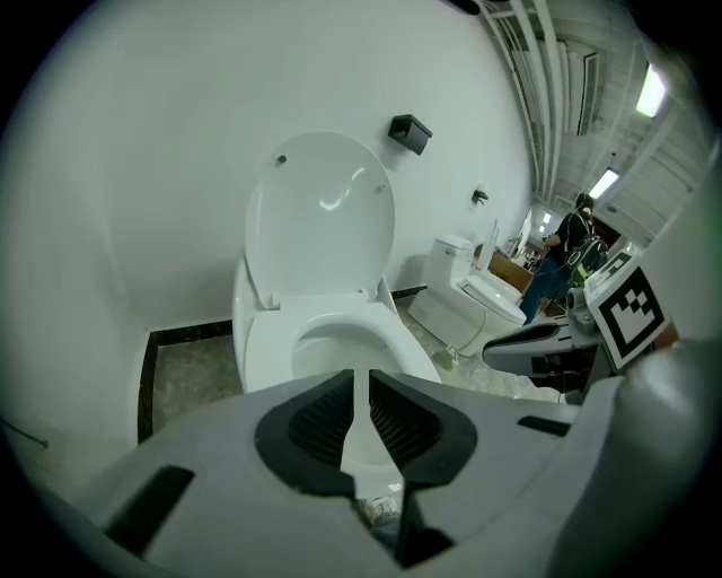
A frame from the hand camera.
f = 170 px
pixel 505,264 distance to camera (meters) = 1.721
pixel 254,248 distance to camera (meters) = 0.310
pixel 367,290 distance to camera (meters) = 0.496
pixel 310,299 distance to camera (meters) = 0.399
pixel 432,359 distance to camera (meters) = 0.943
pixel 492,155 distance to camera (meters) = 1.120
